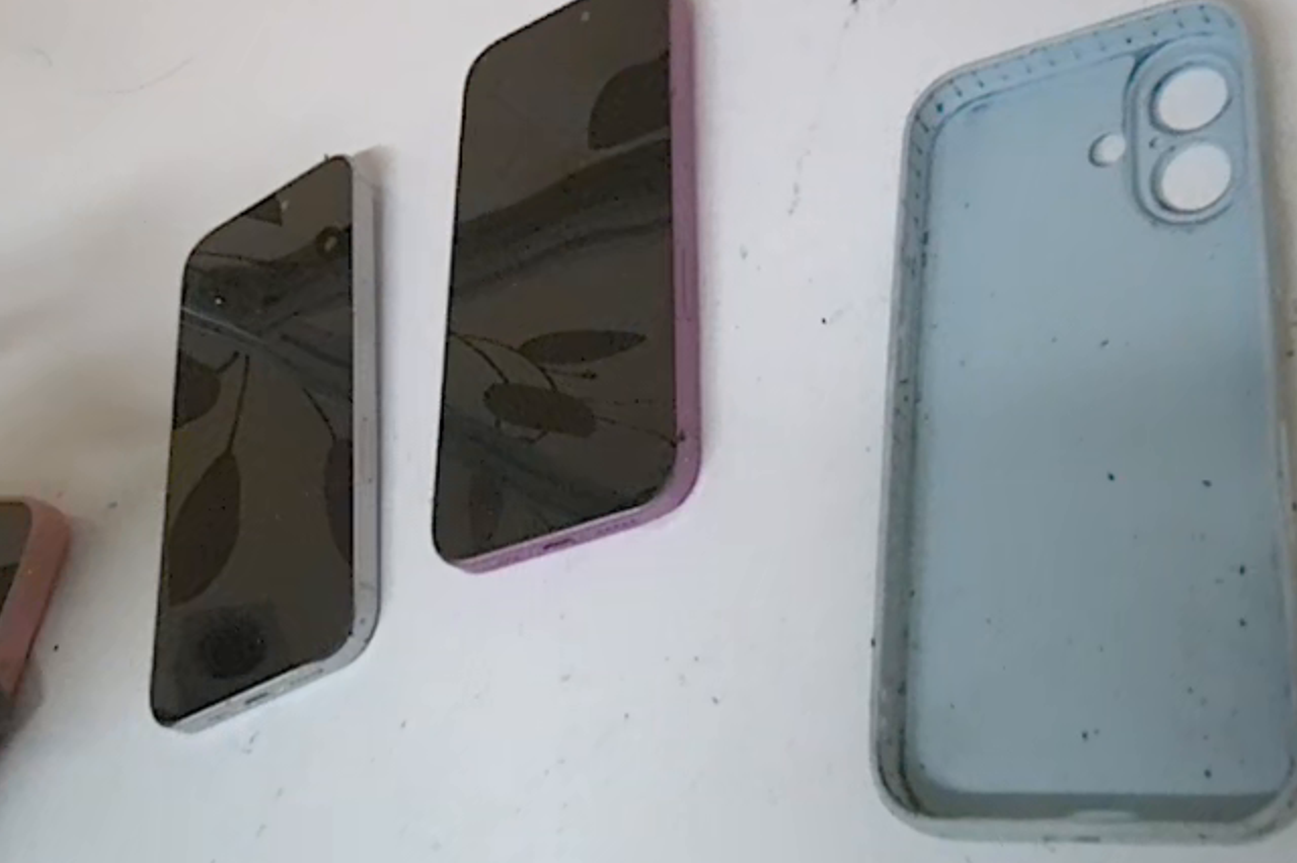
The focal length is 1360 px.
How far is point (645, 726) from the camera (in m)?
0.279
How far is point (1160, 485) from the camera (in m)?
0.243
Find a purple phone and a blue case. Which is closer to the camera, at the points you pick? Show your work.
Purple phone: at (566, 377), depth ≈ 32.0 cm
Blue case: at (1093, 622), depth ≈ 23.8 cm
Compare the depths: 23.8 < 32.0
Closer: blue case
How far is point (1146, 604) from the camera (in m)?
0.235
